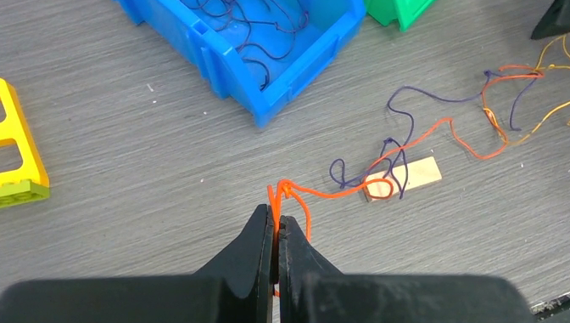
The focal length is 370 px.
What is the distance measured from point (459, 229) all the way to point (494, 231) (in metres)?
0.036

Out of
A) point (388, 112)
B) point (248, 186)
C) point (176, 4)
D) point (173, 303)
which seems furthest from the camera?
point (388, 112)

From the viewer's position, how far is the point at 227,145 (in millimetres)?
377

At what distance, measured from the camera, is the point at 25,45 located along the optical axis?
406 mm

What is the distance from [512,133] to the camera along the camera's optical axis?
0.390 m

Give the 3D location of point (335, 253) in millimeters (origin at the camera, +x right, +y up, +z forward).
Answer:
(48, -88, 348)

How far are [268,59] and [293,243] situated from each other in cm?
33.1

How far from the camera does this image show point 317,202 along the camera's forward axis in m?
0.362

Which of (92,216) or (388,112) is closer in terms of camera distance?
(92,216)

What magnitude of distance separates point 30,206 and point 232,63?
0.248m

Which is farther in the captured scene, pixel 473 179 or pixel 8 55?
pixel 8 55

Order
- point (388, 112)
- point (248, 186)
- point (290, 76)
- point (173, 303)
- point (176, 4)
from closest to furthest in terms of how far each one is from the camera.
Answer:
1. point (173, 303)
2. point (176, 4)
3. point (290, 76)
4. point (248, 186)
5. point (388, 112)

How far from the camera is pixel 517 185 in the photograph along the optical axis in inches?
14.70

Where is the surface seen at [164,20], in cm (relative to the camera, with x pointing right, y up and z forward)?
(-11.6, 13.5, 35.5)

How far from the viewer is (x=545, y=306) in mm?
339

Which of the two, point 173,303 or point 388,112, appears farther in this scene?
point 388,112

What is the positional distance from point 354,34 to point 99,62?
278mm

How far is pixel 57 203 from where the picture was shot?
1.165 feet

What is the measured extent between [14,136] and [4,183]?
0.049 meters

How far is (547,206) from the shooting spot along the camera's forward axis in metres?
0.367

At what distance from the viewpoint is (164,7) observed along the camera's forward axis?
0.297 meters

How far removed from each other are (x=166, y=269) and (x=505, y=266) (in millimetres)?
324

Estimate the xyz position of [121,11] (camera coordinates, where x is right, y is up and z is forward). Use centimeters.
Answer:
(-18.7, 17.1, 42.2)
